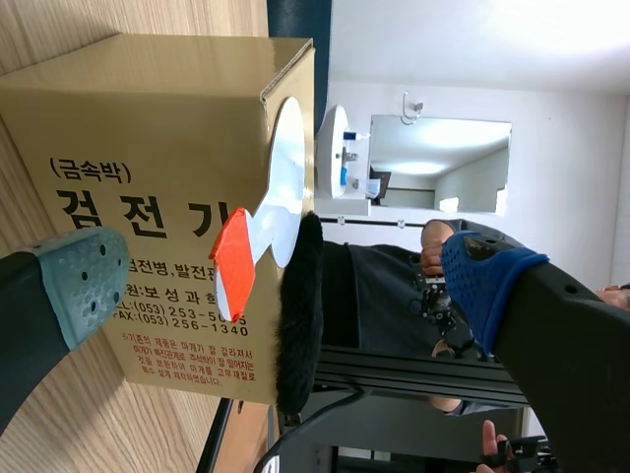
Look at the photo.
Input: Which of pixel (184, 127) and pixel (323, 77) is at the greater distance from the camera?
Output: pixel (323, 77)
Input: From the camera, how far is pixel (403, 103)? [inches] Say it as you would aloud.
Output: one hundred six inches
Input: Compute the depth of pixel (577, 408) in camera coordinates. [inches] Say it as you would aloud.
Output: three inches
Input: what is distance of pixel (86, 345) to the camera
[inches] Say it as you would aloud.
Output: eight inches
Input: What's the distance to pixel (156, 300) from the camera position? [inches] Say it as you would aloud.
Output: eight inches
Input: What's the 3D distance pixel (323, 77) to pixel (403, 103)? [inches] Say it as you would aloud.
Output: eighty-nine inches
